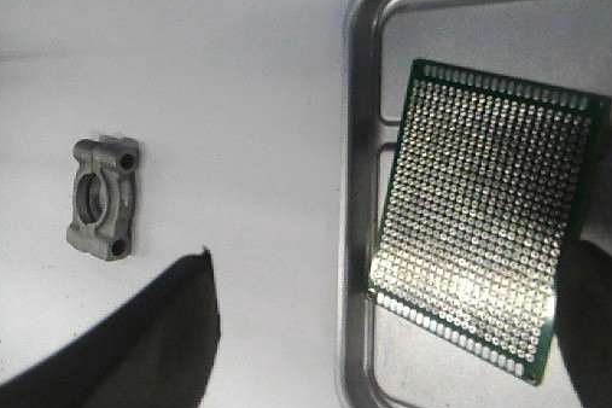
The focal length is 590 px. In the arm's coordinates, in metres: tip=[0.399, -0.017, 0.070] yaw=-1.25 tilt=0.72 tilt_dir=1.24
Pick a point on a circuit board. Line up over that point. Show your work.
Circuit board: at (496, 150)
Where the gripper would land: (513, 251)
Gap right in the image ~ -0.004 m
Gap up in the image ~ 0.029 m
Image right, in the arm's axes = (cos(yaw), sin(yaw)) = (cos(-1.25), sin(-1.25)) = (0.315, -0.949)
Image up, in the arm's axes = (-sin(yaw), cos(yaw)) = (0.949, 0.315)
Move = gap right * image right + gap up * image up = -0.004 * (0.315, -0.949) + 0.029 * (0.949, 0.315) = (0.026, 0.013) m
Target = tip + move = (0.399, -0.017) + (0.026, 0.013) = (0.425, -0.004) m
Length of the move = sqrt(0.026**2 + 0.013**2) = 0.029 m
Lined up to begin with (within 0.02 m)? 0.029 >= 0.02, so no
